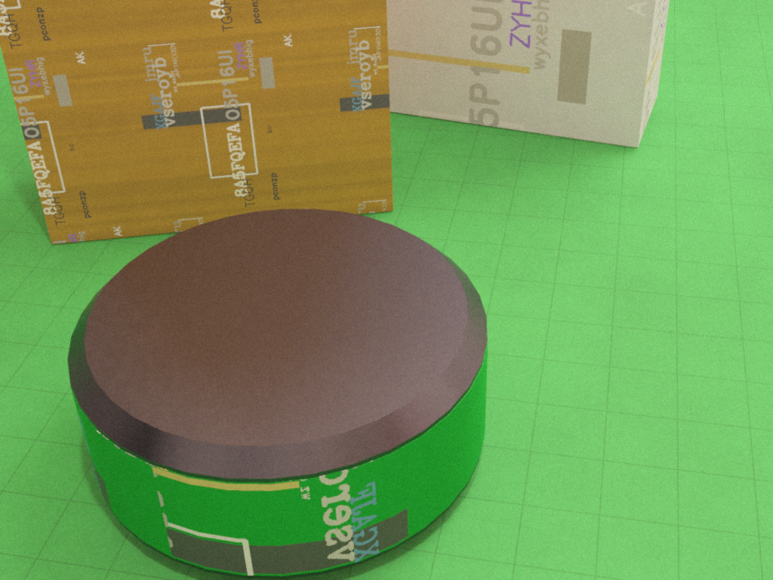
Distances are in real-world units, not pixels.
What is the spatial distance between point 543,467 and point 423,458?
4.1 centimetres

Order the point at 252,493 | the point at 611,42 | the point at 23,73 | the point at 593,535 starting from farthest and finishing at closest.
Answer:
the point at 611,42 → the point at 23,73 → the point at 593,535 → the point at 252,493

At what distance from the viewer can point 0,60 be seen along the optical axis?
406 millimetres

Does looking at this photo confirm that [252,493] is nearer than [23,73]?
Yes

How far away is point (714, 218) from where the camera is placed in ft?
1.002

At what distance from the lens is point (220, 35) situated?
27.5cm

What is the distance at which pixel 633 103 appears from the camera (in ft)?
1.080

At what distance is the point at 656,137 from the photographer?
343 mm

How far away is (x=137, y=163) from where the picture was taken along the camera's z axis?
29.3cm

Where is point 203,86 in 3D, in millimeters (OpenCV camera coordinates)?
(-47, -53, 282)

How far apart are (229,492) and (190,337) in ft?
0.121

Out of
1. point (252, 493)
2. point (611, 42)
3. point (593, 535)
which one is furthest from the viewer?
point (611, 42)

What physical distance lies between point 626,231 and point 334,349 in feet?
0.402

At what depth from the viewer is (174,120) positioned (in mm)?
287

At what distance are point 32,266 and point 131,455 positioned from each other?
0.119 meters

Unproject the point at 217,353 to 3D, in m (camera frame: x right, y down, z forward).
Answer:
(-0.033, 0.012, 0.210)

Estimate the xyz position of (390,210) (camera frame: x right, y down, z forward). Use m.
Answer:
(0.001, -0.023, 0.312)

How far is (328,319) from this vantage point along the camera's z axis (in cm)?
21.8

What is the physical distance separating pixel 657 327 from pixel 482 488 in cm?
7.0

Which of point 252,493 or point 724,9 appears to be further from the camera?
point 724,9

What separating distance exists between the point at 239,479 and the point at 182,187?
12.9 centimetres

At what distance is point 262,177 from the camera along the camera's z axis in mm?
300

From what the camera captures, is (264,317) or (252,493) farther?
(264,317)
